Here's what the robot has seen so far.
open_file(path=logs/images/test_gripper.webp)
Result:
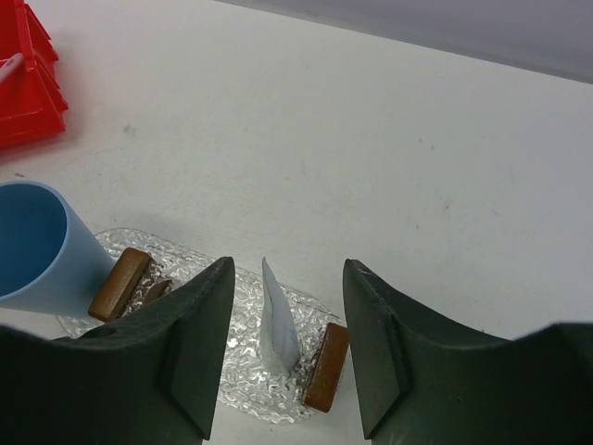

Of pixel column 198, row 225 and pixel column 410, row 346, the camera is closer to pixel column 410, row 346.
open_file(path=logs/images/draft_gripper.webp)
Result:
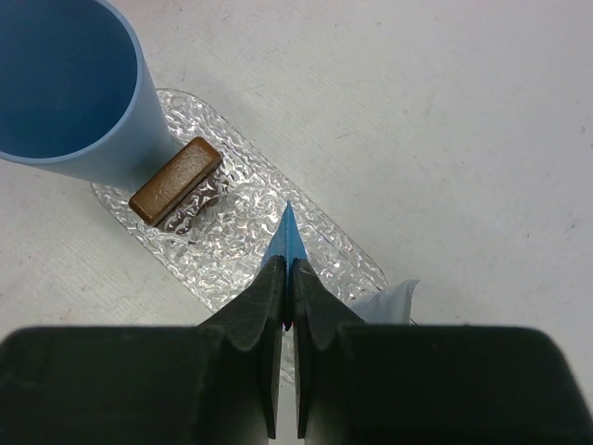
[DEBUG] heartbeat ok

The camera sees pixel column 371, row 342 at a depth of 3 centimeters.
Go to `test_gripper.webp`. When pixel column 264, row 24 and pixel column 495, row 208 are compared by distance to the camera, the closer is pixel column 495, row 208.
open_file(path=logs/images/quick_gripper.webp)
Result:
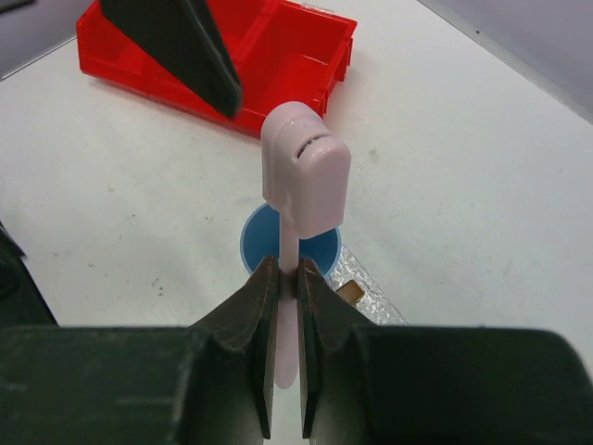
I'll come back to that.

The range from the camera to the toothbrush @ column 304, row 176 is 8 centimeters.
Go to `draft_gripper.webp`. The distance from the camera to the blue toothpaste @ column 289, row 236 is 15 centimeters.
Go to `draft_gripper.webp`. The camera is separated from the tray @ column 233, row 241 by 29 centimeters.
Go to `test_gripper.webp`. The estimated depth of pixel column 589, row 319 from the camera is 36 centimeters.
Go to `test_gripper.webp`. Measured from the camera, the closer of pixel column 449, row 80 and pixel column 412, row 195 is pixel column 412, row 195.
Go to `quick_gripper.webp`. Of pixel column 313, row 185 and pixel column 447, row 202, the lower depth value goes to pixel column 313, row 185.
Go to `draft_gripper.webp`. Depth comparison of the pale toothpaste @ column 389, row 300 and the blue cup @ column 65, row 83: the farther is the blue cup.
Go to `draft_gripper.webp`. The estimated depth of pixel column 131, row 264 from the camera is 28 centimeters.
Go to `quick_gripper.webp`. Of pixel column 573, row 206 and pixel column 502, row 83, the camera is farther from pixel column 502, row 83.
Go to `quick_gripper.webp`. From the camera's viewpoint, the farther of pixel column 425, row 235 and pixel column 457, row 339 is pixel column 425, row 235.
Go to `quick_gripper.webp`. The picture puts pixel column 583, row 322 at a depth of 40 centimeters.
